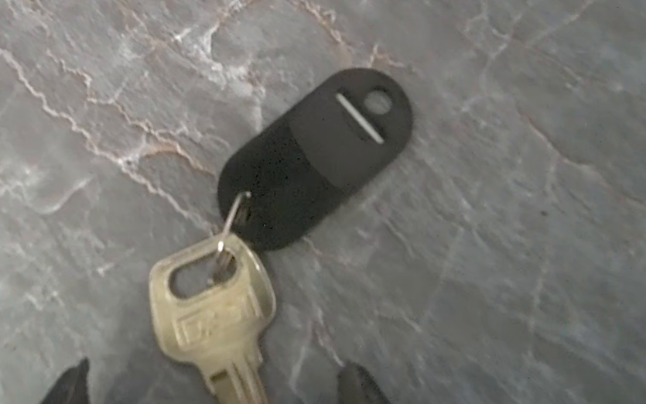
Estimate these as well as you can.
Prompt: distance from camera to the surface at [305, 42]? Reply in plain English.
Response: From the viewpoint of this photo, the surface at [305, 42] is 0.12 metres away.

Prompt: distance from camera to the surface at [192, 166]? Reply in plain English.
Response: From the viewpoint of this photo, the surface at [192, 166] is 0.12 metres away.

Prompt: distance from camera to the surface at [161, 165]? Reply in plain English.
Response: From the viewpoint of this photo, the surface at [161, 165] is 0.12 metres away.

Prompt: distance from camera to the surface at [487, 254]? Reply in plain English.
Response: From the viewpoint of this photo, the surface at [487, 254] is 0.12 metres away.

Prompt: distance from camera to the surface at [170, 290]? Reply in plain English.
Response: From the viewpoint of this photo, the surface at [170, 290] is 0.11 metres away.

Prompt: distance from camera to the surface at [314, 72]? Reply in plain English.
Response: From the viewpoint of this photo, the surface at [314, 72] is 0.12 metres away.

